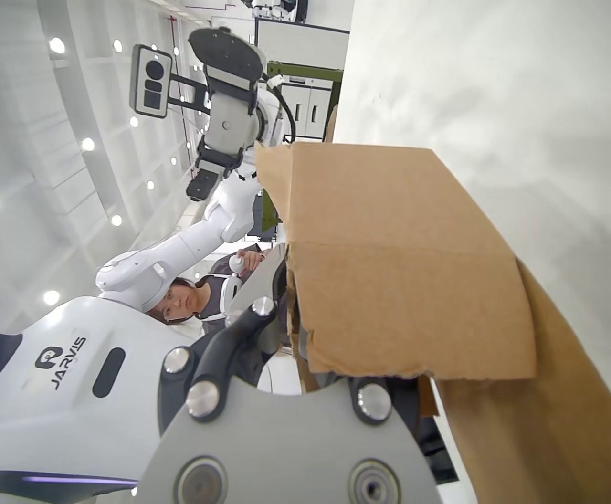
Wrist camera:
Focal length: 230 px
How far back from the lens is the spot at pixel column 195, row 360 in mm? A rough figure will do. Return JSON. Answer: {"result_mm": 68}
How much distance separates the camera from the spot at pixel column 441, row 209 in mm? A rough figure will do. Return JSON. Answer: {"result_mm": 86}
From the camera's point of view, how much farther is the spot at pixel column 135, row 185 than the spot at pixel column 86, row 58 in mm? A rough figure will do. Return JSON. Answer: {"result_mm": 1603}
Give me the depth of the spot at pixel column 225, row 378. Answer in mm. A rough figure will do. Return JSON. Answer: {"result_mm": 62}
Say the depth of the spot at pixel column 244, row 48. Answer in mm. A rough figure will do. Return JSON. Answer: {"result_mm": 161}
